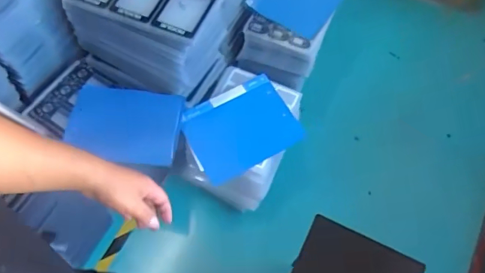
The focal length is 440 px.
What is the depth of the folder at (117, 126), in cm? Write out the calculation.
Edge pixels: (68, 118), (179, 134)
Real span ≈ 31.7 cm
Span in pixels = √((179 − 68)² + (134 − 118)²) = 112 px
Distance from the camera = focal length × real span ÷ span in pixels = 440 × 31.7 ÷ 112 = 124.5 cm
